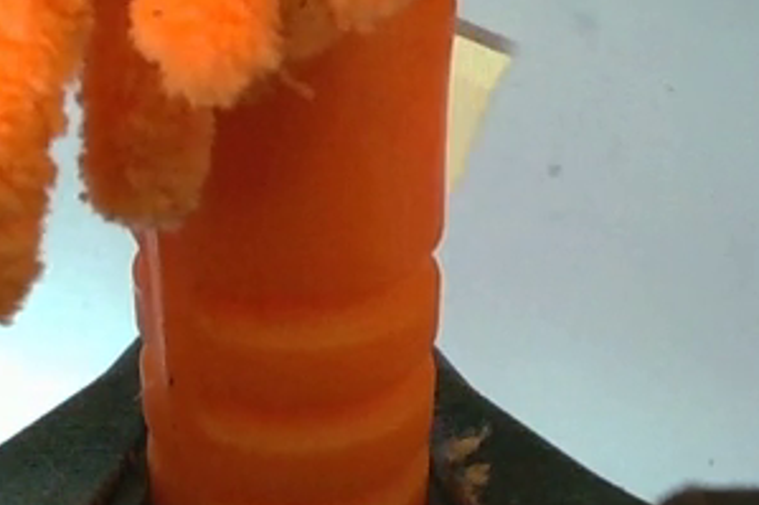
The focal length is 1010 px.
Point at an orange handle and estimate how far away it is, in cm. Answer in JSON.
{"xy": [288, 305], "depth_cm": 7.7}
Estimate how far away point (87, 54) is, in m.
0.065
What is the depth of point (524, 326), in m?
0.494
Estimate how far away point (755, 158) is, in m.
0.513
